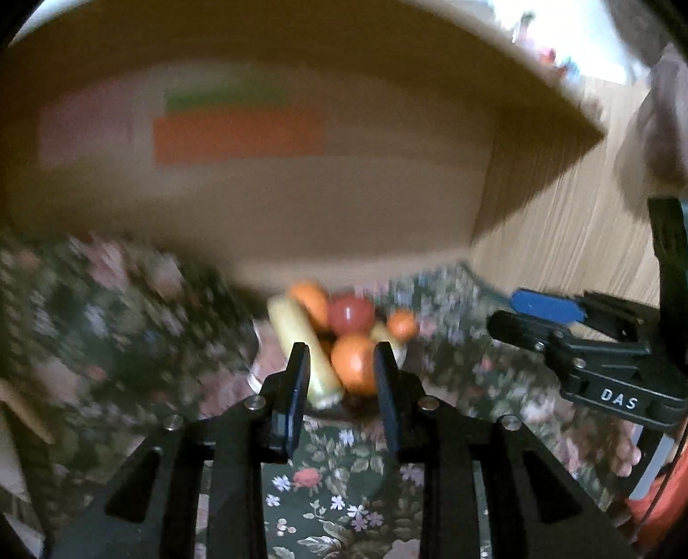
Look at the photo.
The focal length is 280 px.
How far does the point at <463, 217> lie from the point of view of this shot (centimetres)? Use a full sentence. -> The camera is separated from the point at <463, 217> by 46.5 cm.
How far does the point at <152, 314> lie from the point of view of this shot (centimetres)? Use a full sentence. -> The camera is separated from the point at <152, 314> by 21.7 cm.
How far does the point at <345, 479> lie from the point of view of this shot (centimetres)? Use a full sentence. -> The camera is separated from the point at <345, 479> by 18.5 cm.
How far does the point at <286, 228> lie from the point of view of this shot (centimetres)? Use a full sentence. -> The camera is separated from the point at <286, 228> by 35.2 cm.
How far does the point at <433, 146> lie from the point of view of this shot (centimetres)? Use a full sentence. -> The camera is separated from the point at <433, 146> by 36.8 cm.
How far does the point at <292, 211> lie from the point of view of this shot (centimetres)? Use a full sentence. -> The camera is separated from the point at <292, 211> by 34.3 cm.
